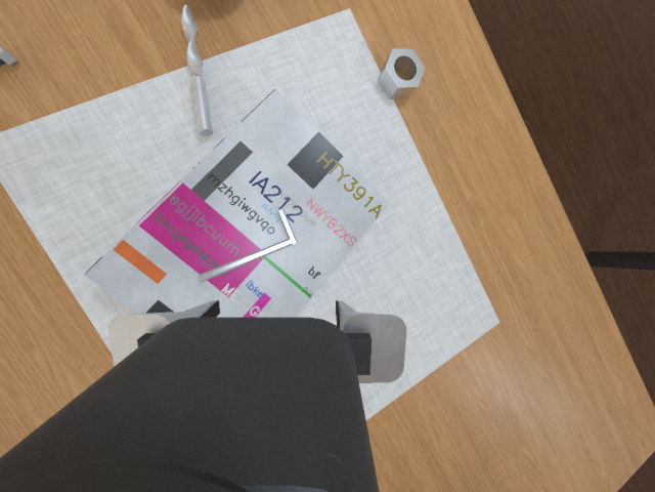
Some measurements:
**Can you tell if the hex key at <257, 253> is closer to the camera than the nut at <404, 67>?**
Yep.

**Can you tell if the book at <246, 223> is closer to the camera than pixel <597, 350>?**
Yep.

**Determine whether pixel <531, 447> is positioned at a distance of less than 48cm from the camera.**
Yep.

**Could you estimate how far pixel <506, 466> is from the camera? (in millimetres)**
296mm.

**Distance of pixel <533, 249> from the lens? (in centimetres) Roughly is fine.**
31cm.

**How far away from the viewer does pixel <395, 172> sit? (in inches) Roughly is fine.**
11in.

